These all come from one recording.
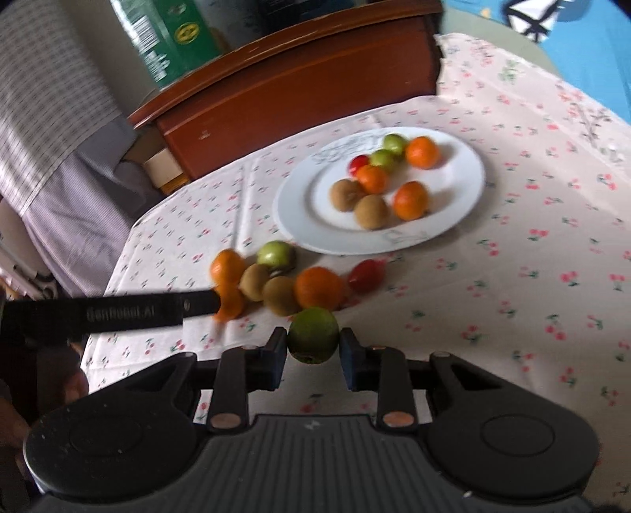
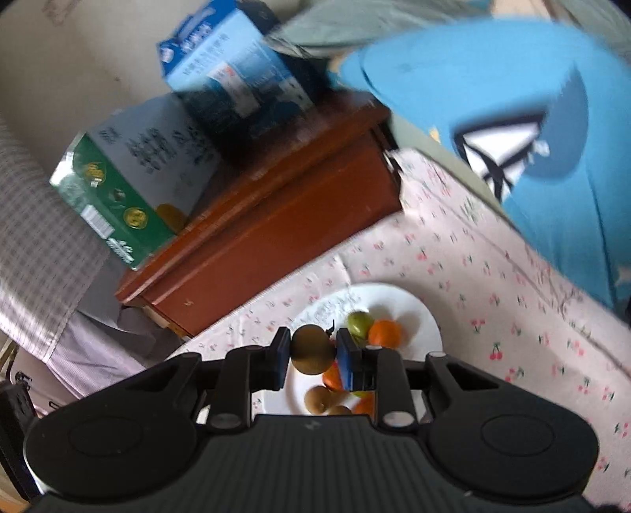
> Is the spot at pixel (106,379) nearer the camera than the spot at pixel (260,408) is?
no
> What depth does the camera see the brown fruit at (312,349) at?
13.3 cm
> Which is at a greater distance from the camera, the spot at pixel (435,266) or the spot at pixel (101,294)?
the spot at pixel (101,294)
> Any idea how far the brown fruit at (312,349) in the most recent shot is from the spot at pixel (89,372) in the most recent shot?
72.5 cm
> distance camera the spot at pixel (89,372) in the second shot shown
54.1 cm
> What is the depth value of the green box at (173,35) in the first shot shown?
27.4 cm
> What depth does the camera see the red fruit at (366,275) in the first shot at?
19.7 cm
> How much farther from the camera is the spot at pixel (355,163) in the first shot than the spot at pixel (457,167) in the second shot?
6.0 cm
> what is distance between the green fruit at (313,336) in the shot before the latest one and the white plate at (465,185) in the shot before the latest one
18.5 cm
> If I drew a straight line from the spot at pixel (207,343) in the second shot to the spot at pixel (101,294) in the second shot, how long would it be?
34.4 cm
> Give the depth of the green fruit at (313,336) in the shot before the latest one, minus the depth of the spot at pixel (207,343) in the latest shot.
-33.4 cm
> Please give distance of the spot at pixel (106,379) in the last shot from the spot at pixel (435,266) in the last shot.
76.4 cm
